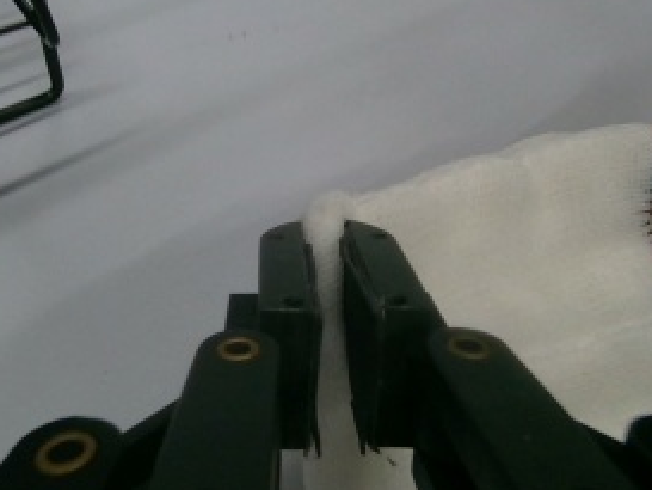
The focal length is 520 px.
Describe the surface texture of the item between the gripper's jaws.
It has a soft, finely woven fabric texture with slight wrinkles.
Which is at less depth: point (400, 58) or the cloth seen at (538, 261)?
the cloth seen at (538, 261)
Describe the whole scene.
A black two-jaw gripper reaches in from the bottom of the view, with the edge of a white cloth between its jaws. The cloth lies on a plain, pale surface and extends to the right. Part of a black, wire-like frame shows in the top left corner.
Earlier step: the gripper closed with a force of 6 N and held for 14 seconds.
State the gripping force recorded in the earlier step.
6 N
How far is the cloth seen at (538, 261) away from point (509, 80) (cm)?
about 13.0 centimeters
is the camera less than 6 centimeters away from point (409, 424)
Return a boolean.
false
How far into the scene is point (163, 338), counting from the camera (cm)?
about 13.5 centimeters
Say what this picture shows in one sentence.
A black gripper has its jaws on either side of the edge of a white cloth on a pale surface.
